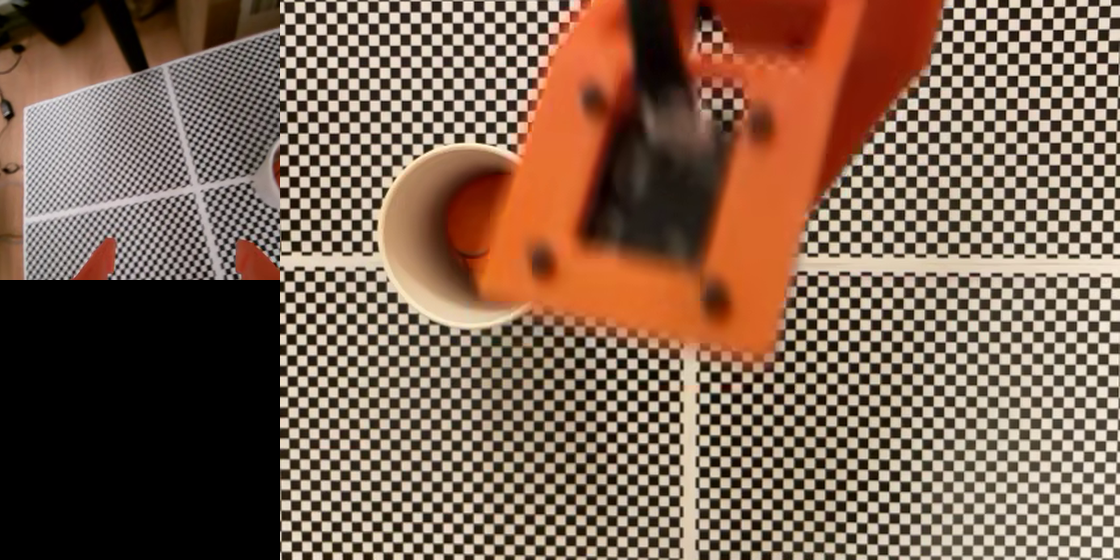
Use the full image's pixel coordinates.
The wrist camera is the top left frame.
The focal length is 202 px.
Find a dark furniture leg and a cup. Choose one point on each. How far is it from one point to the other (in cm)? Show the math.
Dark furniture leg: pixel (125, 34), depth ≈ 29.2 cm
Cup: pixel (269, 189), depth ≈ 19.2 cm
Gap across the image ≈ 24.6 cm
Depth gap = 29.2 − 19.2 = 10.0 cm
Total distance = √(gap across the image² + depth gap²) = √(24.6² + 10.0²) = 26.6 cm
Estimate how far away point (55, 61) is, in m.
1.085
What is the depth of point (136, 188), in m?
0.301
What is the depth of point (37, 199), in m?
0.330
